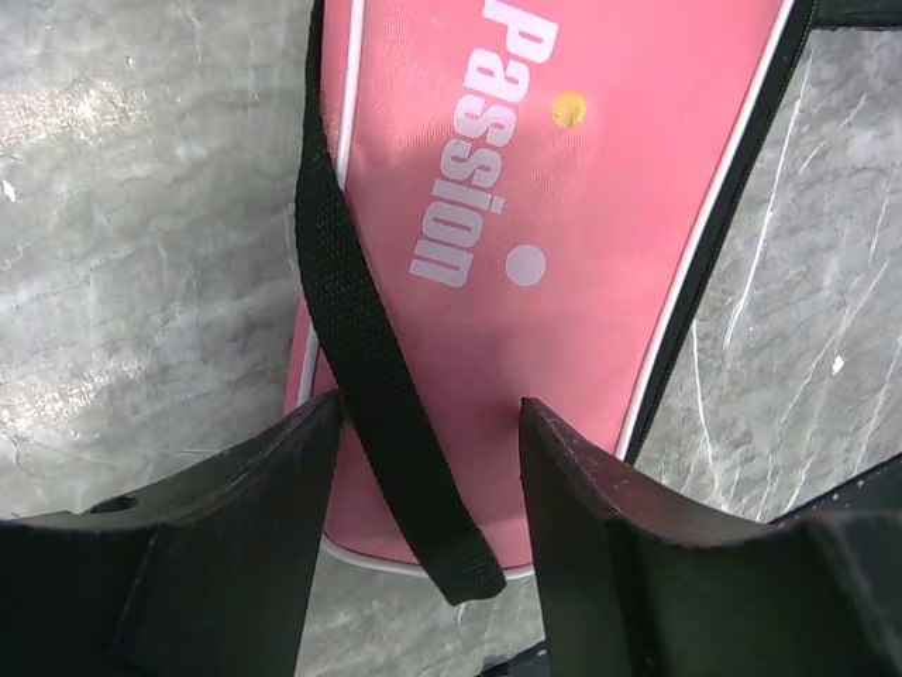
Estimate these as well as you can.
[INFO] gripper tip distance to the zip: 14.8 centimeters
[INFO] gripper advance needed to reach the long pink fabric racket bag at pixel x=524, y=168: 4.0 centimeters
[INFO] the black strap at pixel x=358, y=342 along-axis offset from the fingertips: 0.8 centimeters
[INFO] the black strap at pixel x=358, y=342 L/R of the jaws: left
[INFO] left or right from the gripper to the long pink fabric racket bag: right
